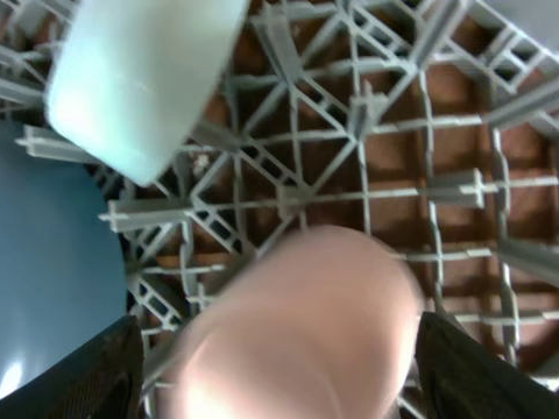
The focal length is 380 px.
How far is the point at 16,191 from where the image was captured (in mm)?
169

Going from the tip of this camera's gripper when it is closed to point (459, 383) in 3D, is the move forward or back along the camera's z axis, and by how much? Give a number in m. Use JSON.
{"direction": "back", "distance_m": 0.032}

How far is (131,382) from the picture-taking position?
0.086 m

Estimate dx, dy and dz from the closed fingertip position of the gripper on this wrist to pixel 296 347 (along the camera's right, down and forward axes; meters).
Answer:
(0.006, 0.018, 0.048)

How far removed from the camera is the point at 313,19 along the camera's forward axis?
0.746 feet

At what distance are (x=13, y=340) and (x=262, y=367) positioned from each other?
10.6cm

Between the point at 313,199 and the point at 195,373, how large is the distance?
118 millimetres

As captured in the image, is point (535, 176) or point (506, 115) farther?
point (535, 176)

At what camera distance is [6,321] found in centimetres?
15.7

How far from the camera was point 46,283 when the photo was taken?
0.163 m

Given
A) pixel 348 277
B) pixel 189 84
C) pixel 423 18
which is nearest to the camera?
pixel 189 84

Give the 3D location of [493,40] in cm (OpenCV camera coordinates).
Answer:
(12.4, -9.9, 21.6)

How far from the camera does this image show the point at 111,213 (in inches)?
6.39

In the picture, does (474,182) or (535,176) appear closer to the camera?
(474,182)

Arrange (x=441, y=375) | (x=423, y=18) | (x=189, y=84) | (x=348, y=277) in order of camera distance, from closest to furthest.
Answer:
(x=441, y=375) < (x=189, y=84) < (x=348, y=277) < (x=423, y=18)

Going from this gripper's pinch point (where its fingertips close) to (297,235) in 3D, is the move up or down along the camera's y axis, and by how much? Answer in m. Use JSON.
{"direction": "up", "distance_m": 0.021}

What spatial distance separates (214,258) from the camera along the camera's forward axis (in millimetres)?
241

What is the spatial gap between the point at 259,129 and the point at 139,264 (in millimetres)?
116

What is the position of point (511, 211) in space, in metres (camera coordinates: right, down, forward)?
(0.138, 0.001, 0.221)

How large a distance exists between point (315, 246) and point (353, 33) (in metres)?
0.128

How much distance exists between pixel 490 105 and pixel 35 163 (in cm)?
24.3

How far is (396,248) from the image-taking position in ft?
0.746

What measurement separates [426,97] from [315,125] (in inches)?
2.57

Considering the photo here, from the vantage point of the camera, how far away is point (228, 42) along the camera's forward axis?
0.441ft

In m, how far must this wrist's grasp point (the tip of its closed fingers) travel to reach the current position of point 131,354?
0.036

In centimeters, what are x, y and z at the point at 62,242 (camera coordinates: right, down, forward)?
(-9.9, 1.5, 17.2)

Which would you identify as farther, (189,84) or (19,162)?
(19,162)
